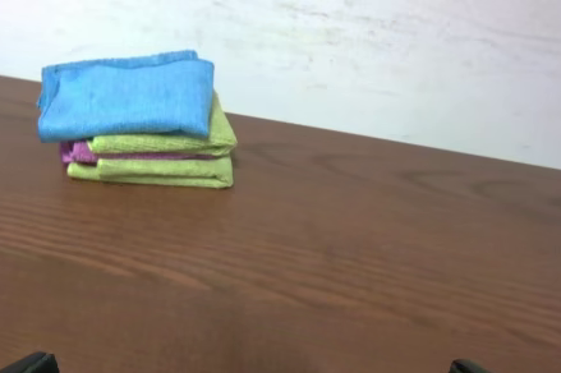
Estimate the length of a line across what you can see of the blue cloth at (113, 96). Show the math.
Actual span ≈ 17.2 cm
Edges: (38, 99), (212, 93)
Span in the image = sqrt((212 - 38)^2 + (99 - 93)^2) = 174 px
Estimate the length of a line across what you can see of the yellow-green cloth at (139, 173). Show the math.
Actual span ≈ 16.2 cm
Edges: (71, 176), (232, 171)
Span in the image = sqrt((232 - 71)^2 + (176 - 171)^2) = 161 px
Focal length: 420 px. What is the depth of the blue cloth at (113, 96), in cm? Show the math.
Distance = focal length * actual span / span in the image = 420 * 17.2 / 174 = 41.5 cm
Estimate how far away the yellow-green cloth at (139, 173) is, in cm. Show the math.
Distance = focal length * actual span / span in the image = 420 * 16.2 / 161 = 42.3 cm
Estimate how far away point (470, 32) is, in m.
0.548
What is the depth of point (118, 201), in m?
0.407
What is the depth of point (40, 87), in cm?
60.1
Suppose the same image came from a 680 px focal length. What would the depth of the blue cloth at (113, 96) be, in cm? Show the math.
Distance = focal length * actual span / span in the image = 680 * 17.2 / 174 = 67.2 cm
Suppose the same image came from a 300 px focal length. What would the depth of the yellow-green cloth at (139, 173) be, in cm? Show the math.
Distance = focal length * actual span / span in the image = 300 * 16.2 / 161 = 30.2 cm
